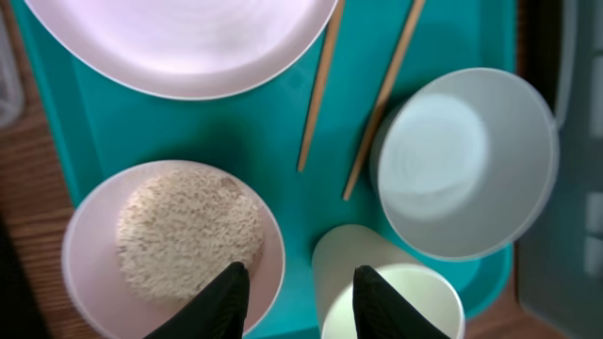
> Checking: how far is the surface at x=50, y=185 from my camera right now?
20.2 centimetres
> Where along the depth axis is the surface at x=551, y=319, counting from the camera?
24.5 centimetres
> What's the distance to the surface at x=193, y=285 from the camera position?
20.6 centimetres
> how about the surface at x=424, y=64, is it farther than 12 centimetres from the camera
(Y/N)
Y
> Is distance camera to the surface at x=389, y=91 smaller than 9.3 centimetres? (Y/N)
N
